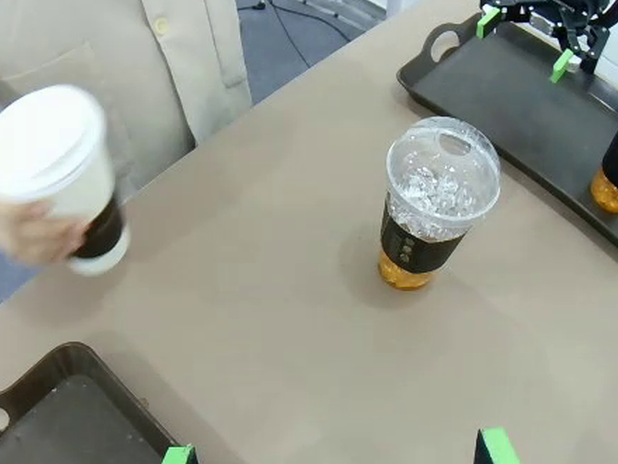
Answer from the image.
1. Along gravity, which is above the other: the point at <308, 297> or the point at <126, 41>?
The point at <126, 41>
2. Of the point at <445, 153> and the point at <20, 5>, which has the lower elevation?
The point at <445, 153>
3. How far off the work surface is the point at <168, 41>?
11.9 centimetres
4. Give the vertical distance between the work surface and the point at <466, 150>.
16.1 centimetres
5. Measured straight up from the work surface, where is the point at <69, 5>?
20.1 centimetres
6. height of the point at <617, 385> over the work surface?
0.0 centimetres
